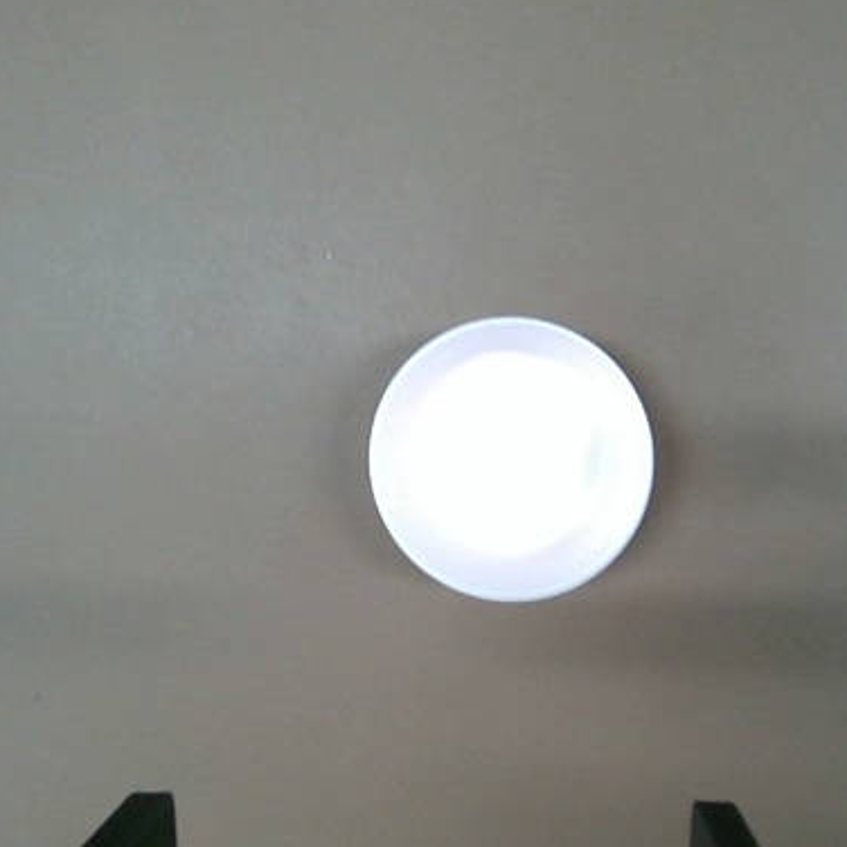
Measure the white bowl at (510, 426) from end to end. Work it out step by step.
True size: about 12.1 cm
Edge pixels: (511, 318), (511, 600)
Apparent size = 600 - 318 = 282 px
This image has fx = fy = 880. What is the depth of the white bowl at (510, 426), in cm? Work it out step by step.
Depth = focal length * true size / apparent size = 880 * 12.1 / 282 = 37.8 cm
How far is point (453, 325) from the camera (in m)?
0.405
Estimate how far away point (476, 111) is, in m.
0.387
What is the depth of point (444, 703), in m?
0.434
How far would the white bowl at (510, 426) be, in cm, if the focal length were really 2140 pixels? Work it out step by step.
Depth = focal length * true size / apparent size = 2140 * 12.1 / 282 = 91.8 cm
